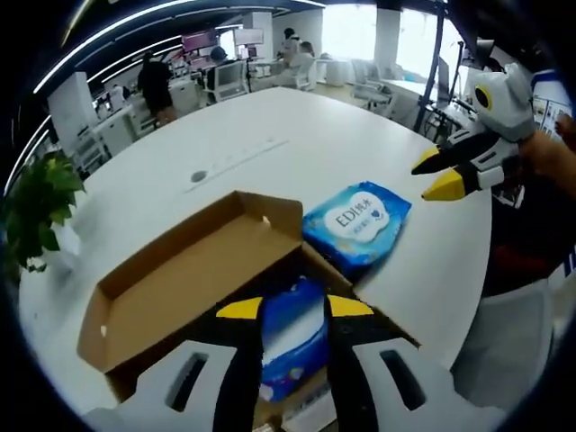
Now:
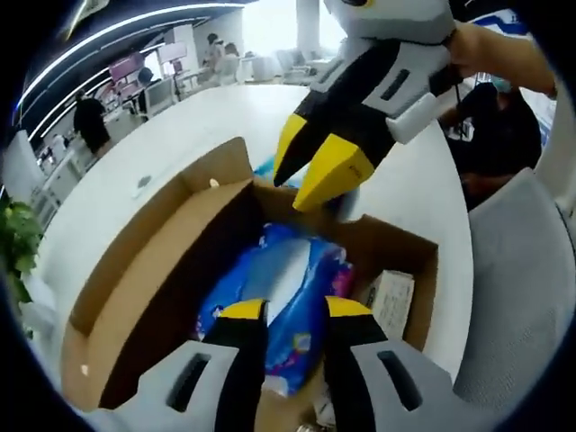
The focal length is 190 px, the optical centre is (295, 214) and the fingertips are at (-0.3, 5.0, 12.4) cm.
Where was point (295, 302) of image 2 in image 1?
[300, 348]
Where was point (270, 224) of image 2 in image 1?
[304, 277]
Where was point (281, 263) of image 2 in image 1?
[302, 315]
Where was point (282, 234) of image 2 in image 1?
[310, 289]
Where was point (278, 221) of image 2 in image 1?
[311, 278]
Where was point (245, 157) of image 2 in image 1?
[299, 221]
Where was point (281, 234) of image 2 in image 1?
[309, 289]
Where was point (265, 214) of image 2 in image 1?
[303, 270]
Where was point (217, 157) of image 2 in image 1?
[274, 204]
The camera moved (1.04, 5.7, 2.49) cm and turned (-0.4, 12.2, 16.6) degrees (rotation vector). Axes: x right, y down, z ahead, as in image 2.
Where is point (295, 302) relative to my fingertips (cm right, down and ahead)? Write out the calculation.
Match in image 1: (300, 348)
Lens distortion: too large to triangulate
Depth by eye ≈ 11.0 cm
Right of the camera ≈ 0.0 cm
Down from the camera ≈ 5.5 cm
From the fingertips = (right, down, depth) - fingertips = (0.0, 5.5, 11.0) - (-0.3, 5.0, 12.4) = (0.3, 0.5, -1.4) cm
Would closing now pinch that exact spot? yes
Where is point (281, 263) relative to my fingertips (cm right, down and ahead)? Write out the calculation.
Match in image 1: (302, 315)
Lens distortion: too large to triangulate
Depth by eye ≈ 13.6 cm
Right of the camera = (x - centre x) * depth / focal length = (281 - 295) * 13.6 / 190 = -1.0 cm
Down from the camera = (y - centre y) * depth / focal length = (263 - 214) * 13.6 / 190 = 3.5 cm
From the fingertips = (right, down, depth) - fingertips = (-1.0, 3.5, 13.6) - (-0.3, 5.0, 12.4) = (-0.7, -1.5, 1.2) cm
Would closing now pinch that exact spot? maybe
